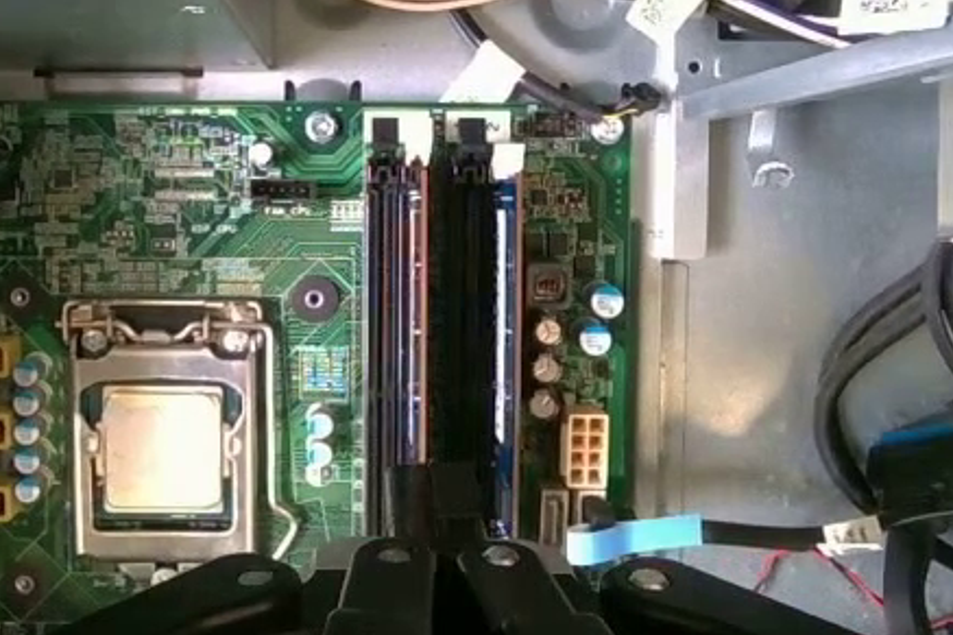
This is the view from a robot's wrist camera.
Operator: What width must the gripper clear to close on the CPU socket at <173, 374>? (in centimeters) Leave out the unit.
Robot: 4.7
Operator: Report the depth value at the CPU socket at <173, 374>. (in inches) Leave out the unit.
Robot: 8.5
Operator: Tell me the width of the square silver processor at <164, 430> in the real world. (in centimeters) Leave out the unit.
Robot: 3.0
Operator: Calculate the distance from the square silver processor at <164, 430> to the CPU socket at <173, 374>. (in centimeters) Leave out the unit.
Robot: 1.4
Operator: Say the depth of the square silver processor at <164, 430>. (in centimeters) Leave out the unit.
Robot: 21.6
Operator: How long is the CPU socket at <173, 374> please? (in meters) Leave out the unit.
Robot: 0.067
